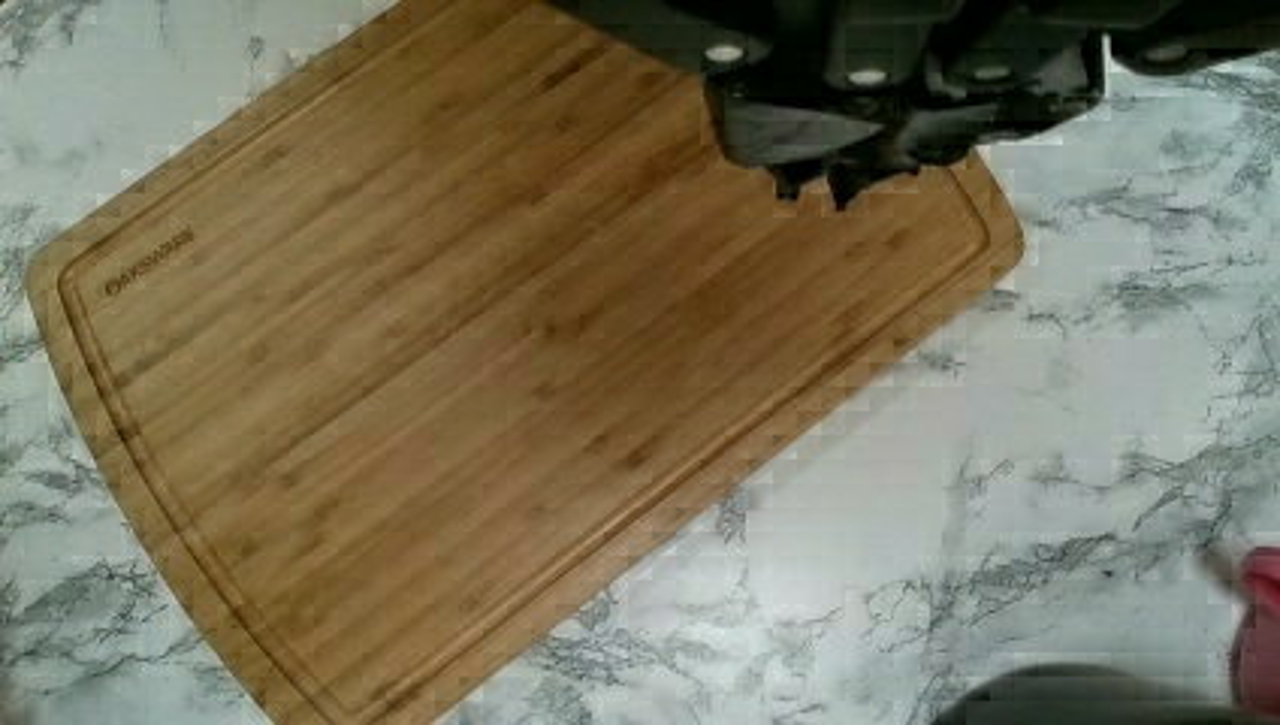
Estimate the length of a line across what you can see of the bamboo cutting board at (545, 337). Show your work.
Physical size ~ 29.4 cm
Edges: (326, 56), (688, 521)
Size in pixels = sqrt((688 - 326)**2 + (521 - 56)**2) = 589 px
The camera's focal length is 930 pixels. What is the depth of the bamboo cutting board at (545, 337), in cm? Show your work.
Depth = focal length * physical size / size in pixels = 930 * 29.4 / 589 = 46.4 cm
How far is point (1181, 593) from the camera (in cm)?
41.1
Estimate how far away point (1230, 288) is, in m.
0.444
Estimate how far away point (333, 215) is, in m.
0.451
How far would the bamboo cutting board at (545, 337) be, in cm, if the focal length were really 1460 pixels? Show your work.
Depth = focal length * physical size / size in pixels = 1460 * 29.4 / 589 = 72.9 cm
